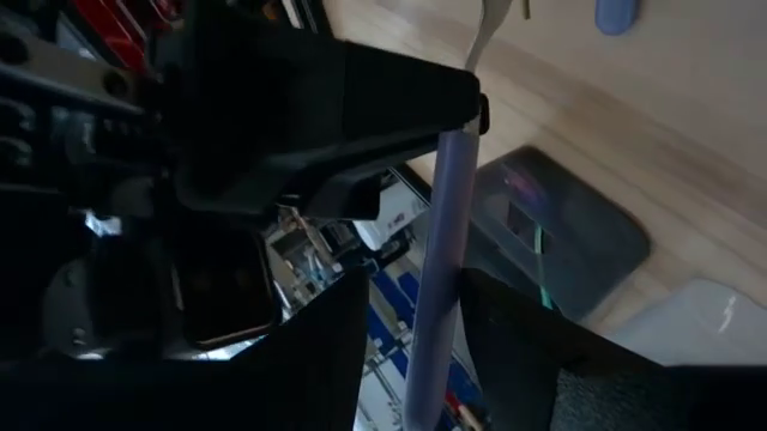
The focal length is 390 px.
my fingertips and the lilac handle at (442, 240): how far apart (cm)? Roughly 1.5 cm
